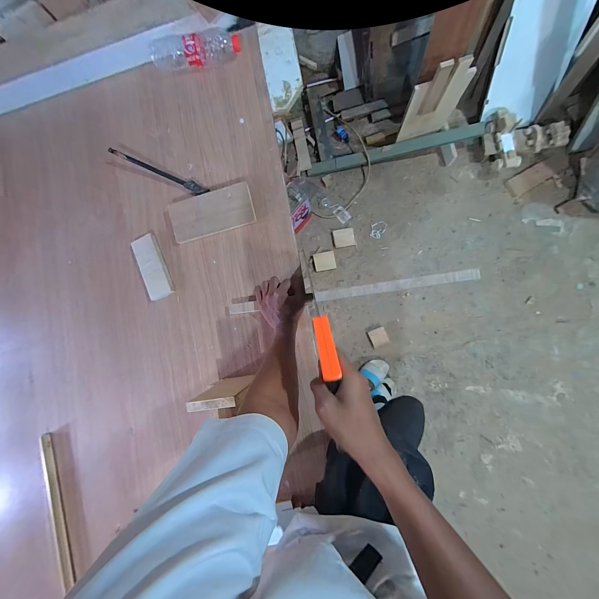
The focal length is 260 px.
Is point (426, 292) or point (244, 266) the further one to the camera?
point (426, 292)

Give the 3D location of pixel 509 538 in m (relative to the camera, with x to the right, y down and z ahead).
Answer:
(0.928, 1.056, 1.145)

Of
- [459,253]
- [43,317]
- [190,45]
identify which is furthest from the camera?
[459,253]

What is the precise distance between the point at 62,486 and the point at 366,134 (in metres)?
1.75

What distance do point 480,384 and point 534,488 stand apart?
0.49m

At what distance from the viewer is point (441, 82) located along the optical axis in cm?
92.5

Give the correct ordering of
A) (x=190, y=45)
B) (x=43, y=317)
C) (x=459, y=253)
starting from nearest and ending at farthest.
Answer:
(x=190, y=45)
(x=43, y=317)
(x=459, y=253)

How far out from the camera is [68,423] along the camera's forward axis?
2.168 feet

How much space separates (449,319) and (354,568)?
1.14m

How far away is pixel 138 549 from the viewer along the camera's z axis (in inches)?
5.70

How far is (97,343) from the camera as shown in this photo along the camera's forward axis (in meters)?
0.67

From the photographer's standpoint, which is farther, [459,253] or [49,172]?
[459,253]

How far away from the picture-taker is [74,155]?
730 millimetres

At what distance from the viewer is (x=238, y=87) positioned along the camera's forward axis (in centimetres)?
65.7

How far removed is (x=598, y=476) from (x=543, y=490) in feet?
0.76

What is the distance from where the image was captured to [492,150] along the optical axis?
1.17 metres

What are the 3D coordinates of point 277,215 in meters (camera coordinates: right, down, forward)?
(-0.054, -0.203, 0.626)

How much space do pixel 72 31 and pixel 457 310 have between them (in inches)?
63.32

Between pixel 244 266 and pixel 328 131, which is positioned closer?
pixel 244 266

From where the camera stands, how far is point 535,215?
1190 millimetres

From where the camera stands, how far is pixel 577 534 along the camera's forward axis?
1.13m

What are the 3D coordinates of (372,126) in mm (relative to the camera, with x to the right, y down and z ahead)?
(368, -868, 1303)

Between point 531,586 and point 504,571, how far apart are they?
0.12 m
